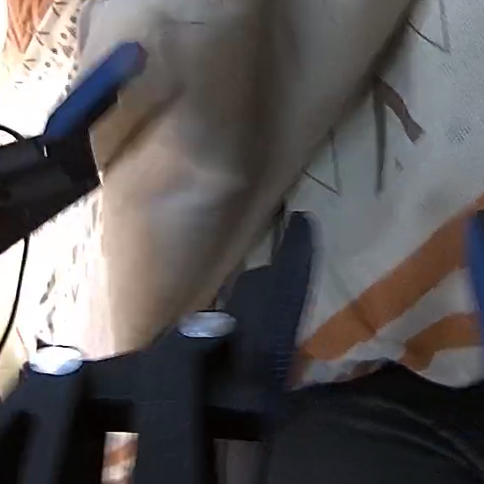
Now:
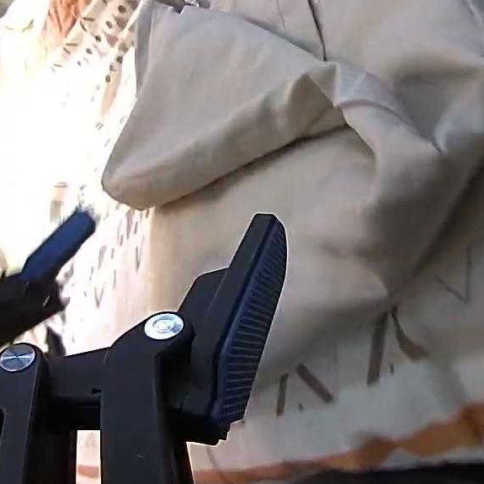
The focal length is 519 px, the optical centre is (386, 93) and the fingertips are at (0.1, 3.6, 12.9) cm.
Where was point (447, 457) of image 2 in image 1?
[352, 358]
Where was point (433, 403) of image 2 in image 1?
[324, 300]
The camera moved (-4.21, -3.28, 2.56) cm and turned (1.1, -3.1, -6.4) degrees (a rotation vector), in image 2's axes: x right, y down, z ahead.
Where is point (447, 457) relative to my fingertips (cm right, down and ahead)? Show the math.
Match in image 1: (352, 358)
Lens distortion: too large to triangulate
Depth by eye ≈ 16.0 cm
Right of the camera ≈ 2.3 cm
Down from the camera ≈ 13.8 cm
Offset = (right, down, depth) - fingertips = (2.3, 13.8, 16.0) - (0.1, 3.6, 12.9) = (2.2, 10.2, 3.1) cm
Between the fingers? no
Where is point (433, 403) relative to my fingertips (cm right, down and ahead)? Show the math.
Match in image 1: (324, 300)
Lens distortion: too large to triangulate
Depth by eye ≈ 16.3 cm
Right of the camera ≈ 1.7 cm
Down from the camera ≈ 11.2 cm
Offset = (right, down, depth) - fingertips = (1.7, 11.2, 16.3) - (0.1, 3.6, 12.9) = (1.6, 7.6, 3.4) cm
Between the fingers? no
